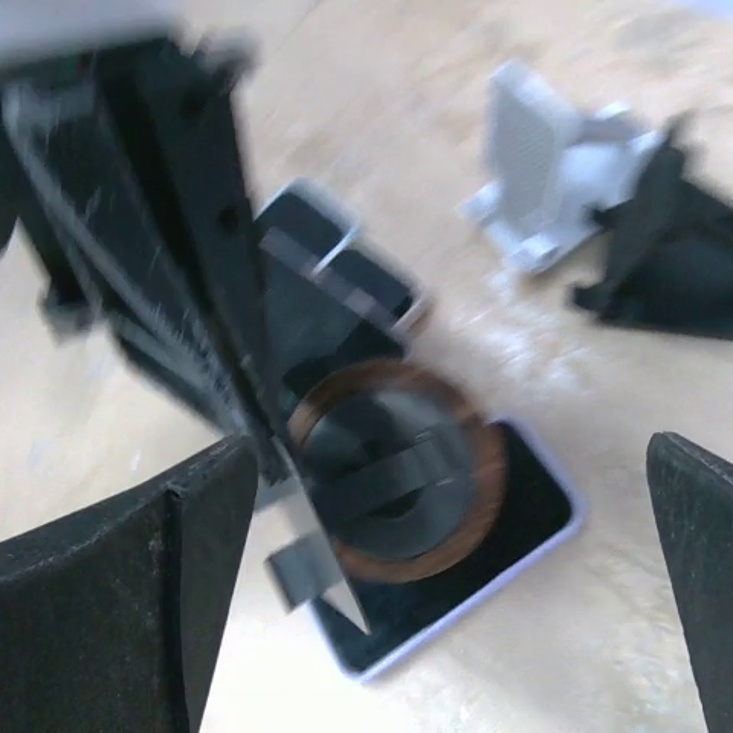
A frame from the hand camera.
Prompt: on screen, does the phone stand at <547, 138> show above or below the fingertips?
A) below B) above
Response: B) above

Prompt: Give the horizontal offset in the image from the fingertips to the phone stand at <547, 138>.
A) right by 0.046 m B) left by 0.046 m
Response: A) right by 0.046 m

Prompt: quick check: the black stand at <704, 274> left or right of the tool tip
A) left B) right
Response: B) right

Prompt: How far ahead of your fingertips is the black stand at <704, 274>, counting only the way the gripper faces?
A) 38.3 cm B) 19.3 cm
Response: B) 19.3 cm

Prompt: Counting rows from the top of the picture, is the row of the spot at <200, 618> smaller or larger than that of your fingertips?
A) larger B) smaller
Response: A) larger

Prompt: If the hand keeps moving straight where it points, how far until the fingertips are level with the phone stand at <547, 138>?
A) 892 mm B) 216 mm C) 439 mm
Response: B) 216 mm

